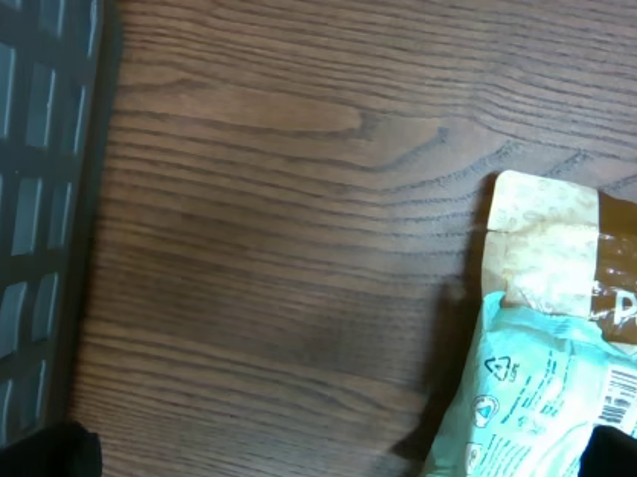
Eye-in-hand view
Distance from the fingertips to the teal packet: 4.6 inches.
